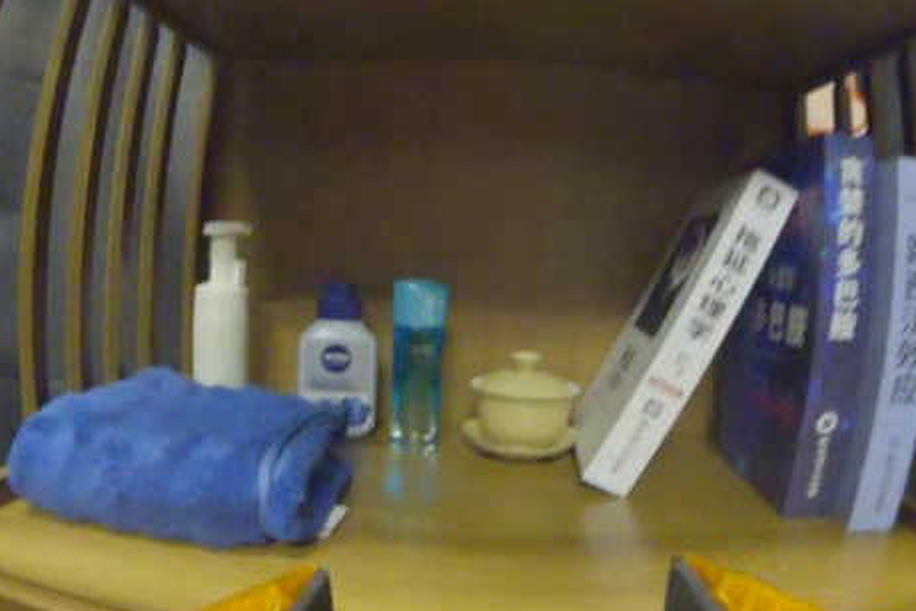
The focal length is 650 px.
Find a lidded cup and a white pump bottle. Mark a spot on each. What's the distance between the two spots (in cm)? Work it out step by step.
Lidded cup: pixel (525, 404), depth: about 45.8 cm
White pump bottle: pixel (222, 304), depth: about 46.9 cm
Difference in the image plane: about 24.5 cm
Depth difference = 46.9 - 45.8 = 1.1 cm
Distance = sqrt(difference in the image plane^2 + depth difference^2) = sqrt(24.5^2 + 1.1^2) = 24.5 cm
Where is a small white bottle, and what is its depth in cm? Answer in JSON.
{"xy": [338, 360], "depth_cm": 48.9}
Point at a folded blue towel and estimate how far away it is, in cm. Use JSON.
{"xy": [180, 456], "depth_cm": 27.7}
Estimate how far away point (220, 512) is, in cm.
26.8
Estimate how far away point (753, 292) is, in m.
0.47
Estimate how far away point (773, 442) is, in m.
0.40
